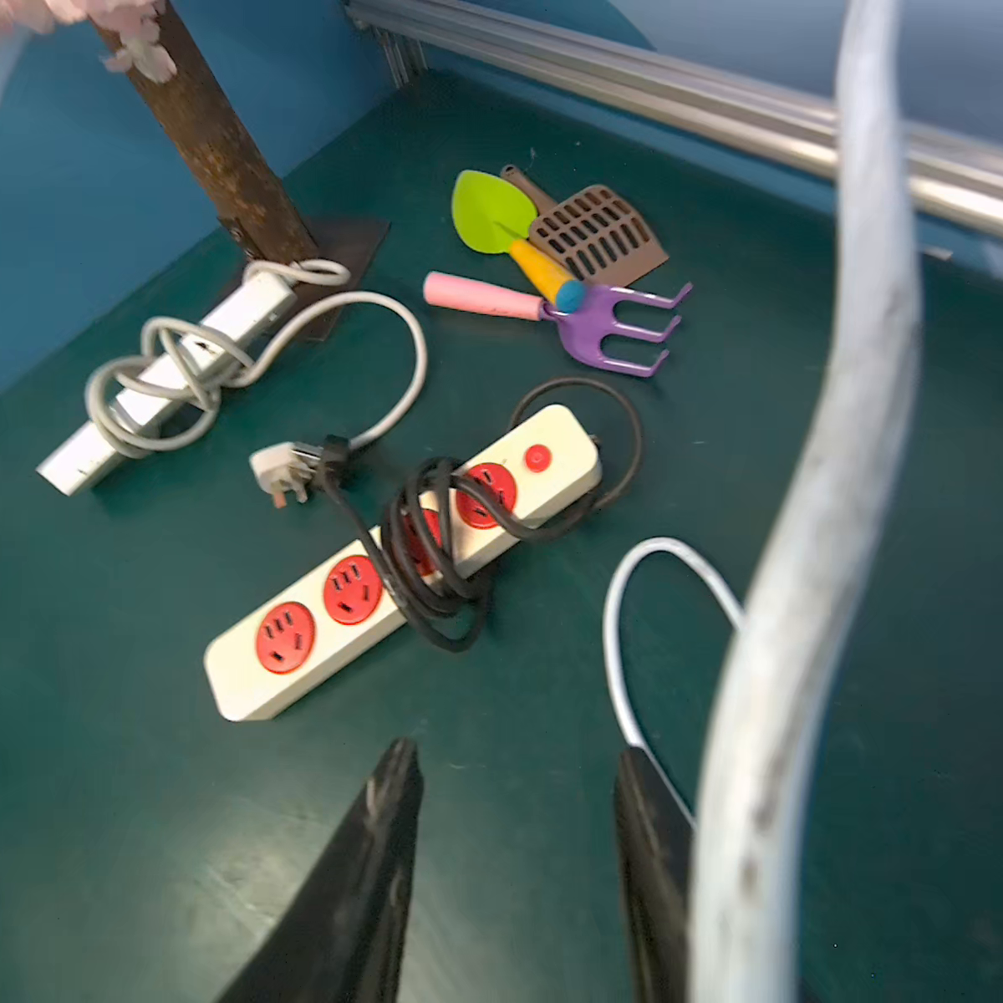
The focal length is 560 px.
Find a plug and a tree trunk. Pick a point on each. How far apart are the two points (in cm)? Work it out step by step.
Plug: pixel (284, 465), depth ≈ 39.8 cm
Tree trunk: pixel (189, 106), depth ≈ 39.3 cm
Difference across the image ≈ 24.2 cm
Depth difference = 39.8 − 39.3 = 0.5 cm
Total distance = √(difference across the image² + depth difference²) = √(24.2² + 0.5²) = 24.2 cm
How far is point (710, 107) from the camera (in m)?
0.427
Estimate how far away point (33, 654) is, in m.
0.397
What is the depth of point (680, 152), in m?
0.518
